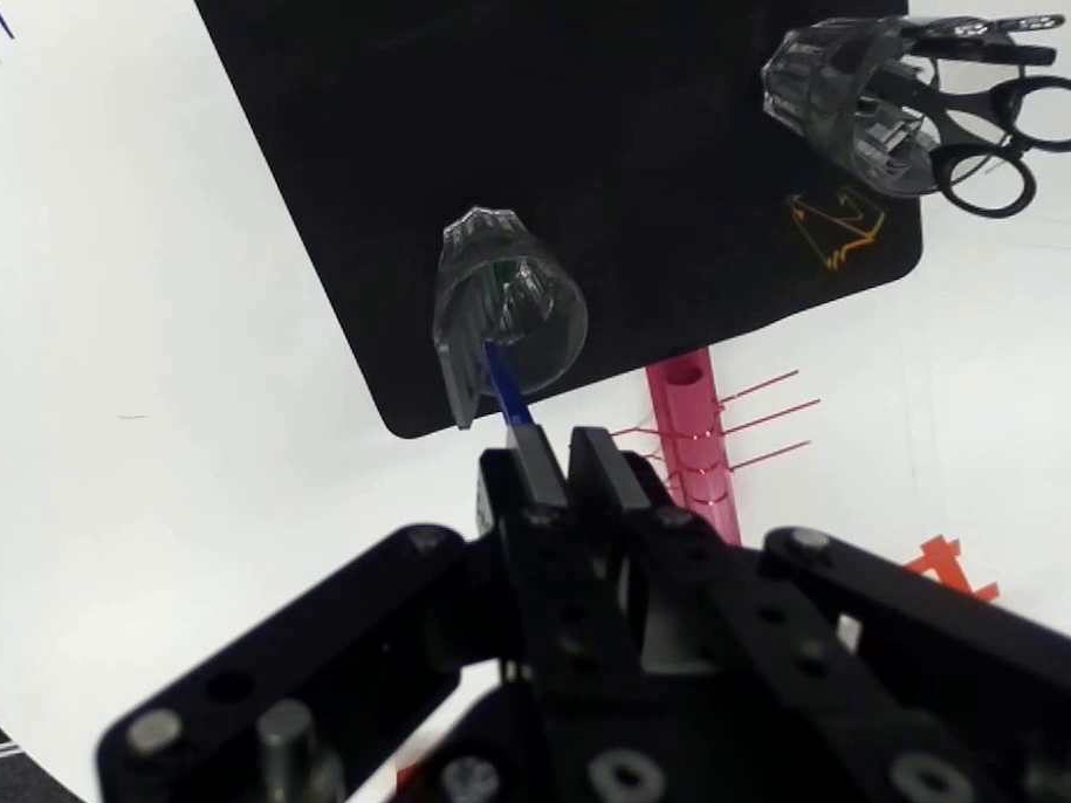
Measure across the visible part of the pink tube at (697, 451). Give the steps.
Real size: about 4.3 cm
Opposite edges: (664, 458), (725, 446)
Size in the image = sqrt((725 - 664)^2 + (458 - 446)^2) = 62 px
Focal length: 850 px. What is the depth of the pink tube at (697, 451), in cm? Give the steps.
Depth = focal length * real size / size in the image = 850 * 4.3 / 62 = 59.0 cm
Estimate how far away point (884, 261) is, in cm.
55.1
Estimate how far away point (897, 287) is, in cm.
56.3
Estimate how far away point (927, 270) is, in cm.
55.8
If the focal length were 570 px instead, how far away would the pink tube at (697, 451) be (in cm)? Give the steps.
Depth = focal length * real size / size in the image = 570 * 4.3 / 62 = 39.5 cm
